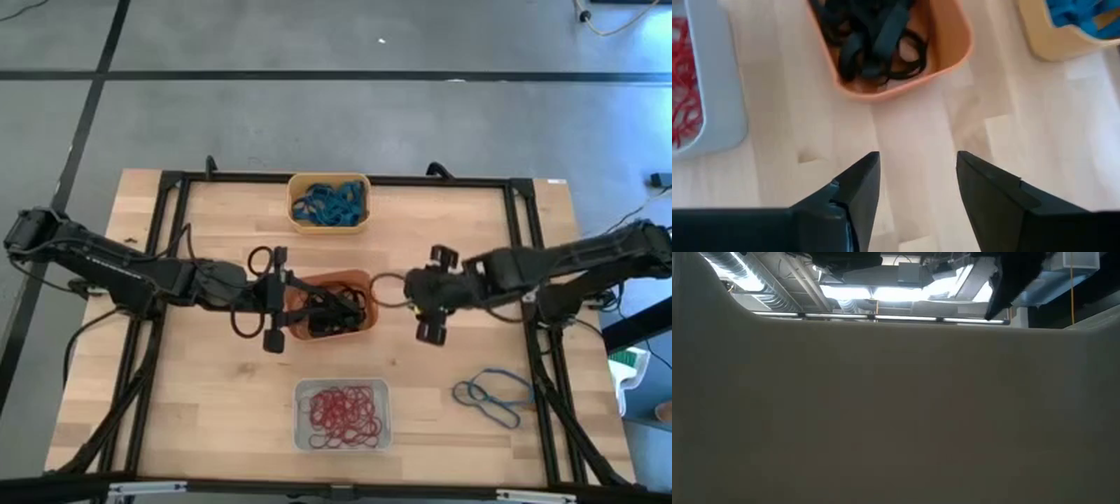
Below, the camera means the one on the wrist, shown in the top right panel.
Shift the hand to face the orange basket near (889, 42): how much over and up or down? left by 0.017 m, up by 0.054 m
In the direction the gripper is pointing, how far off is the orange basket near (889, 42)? 0.151 m
